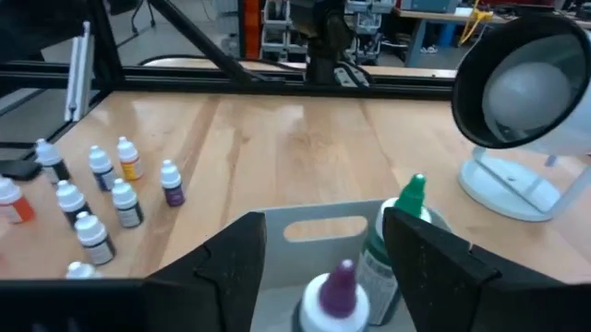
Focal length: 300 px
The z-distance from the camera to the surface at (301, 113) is 19 inches.
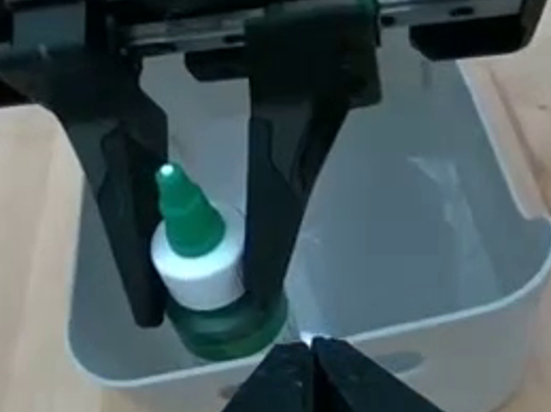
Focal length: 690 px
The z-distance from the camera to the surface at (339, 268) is 11 inches.
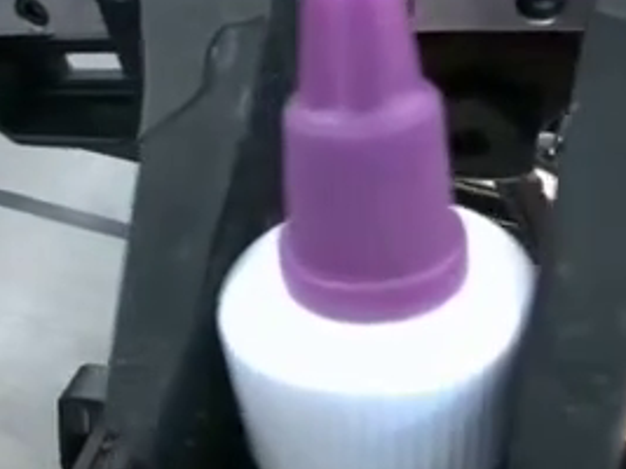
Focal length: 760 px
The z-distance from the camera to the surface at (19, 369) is 58 inches.
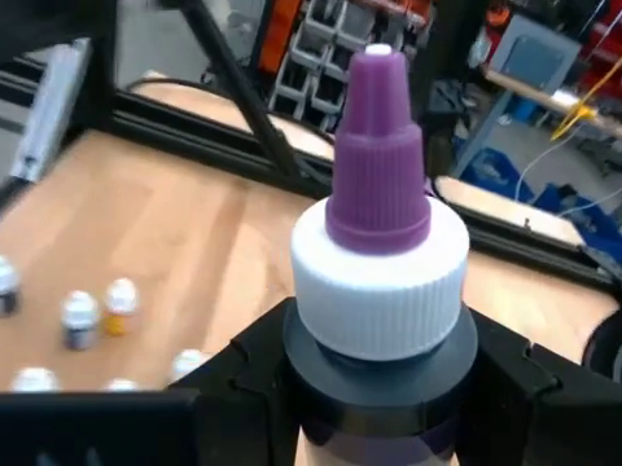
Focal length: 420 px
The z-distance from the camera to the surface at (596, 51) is 133 inches.
